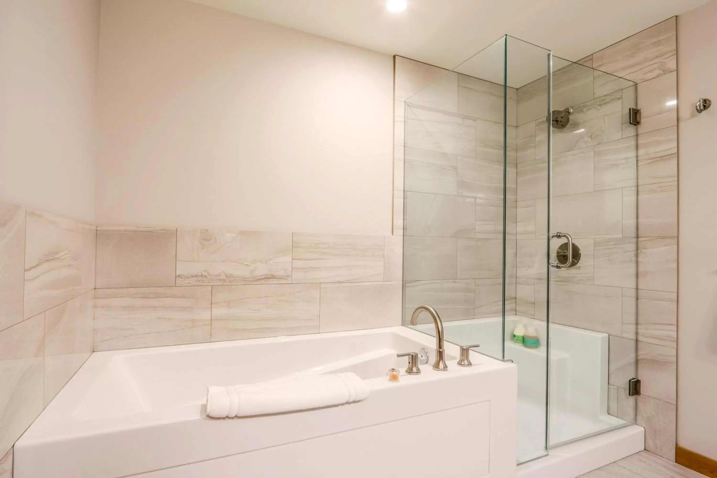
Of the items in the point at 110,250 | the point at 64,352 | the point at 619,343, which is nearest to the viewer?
the point at 64,352

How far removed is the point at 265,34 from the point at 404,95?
0.96 meters

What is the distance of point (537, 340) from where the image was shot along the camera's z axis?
6.02 ft

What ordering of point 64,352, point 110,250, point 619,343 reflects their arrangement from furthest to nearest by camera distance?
point 619,343
point 110,250
point 64,352

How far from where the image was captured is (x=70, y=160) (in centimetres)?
140

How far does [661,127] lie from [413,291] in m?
1.73

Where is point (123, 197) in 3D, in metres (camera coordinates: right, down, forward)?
(-1.17, -0.21, 1.84)

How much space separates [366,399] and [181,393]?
3.38ft

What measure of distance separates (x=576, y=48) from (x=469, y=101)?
1020 millimetres

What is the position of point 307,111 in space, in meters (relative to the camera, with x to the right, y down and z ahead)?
(-0.31, -0.77, 2.23)

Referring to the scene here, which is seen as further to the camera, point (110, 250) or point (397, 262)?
point (397, 262)

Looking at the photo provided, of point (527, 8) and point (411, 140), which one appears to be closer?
point (527, 8)

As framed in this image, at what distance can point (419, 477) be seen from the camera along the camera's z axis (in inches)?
56.1

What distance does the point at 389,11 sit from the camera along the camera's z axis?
6.61 feet

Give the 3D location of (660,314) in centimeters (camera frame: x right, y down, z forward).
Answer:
(172, 43, 210)

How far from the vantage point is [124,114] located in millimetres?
1843

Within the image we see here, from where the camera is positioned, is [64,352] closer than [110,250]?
Yes

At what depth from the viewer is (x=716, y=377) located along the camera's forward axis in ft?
6.14

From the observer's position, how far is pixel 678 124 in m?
2.07

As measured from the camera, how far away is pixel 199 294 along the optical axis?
6.46 feet

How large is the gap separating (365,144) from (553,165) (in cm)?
111

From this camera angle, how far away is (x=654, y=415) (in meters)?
2.12

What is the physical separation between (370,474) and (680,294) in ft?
6.37
